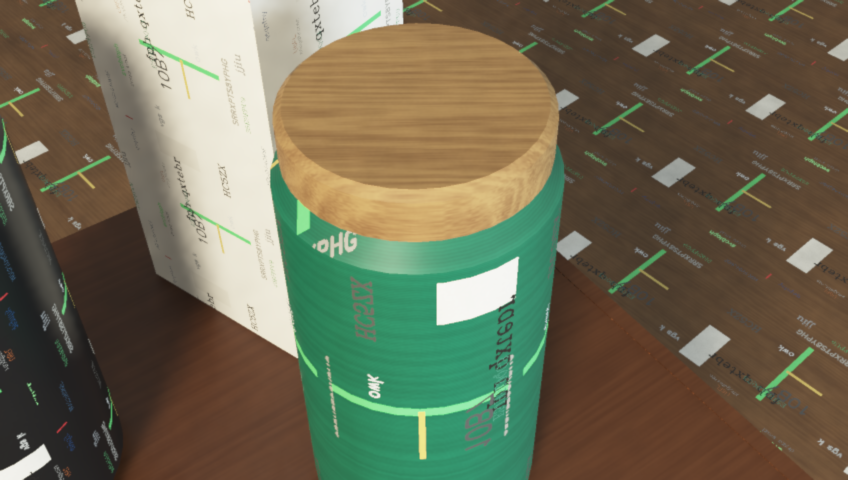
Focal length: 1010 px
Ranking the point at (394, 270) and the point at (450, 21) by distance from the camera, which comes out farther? the point at (450, 21)
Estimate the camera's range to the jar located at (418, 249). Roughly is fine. around 213 millimetres
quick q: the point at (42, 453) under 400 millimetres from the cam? yes
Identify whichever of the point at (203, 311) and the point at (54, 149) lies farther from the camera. the point at (54, 149)
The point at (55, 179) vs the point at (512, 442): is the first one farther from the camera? yes
